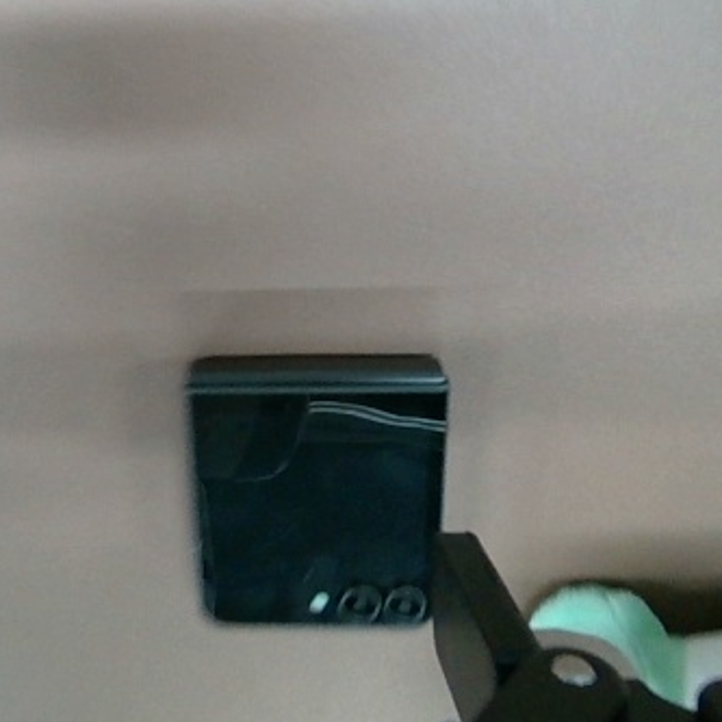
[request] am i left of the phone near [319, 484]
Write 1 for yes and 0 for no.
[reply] 1
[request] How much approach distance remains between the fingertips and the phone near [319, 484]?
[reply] 67 millimeters
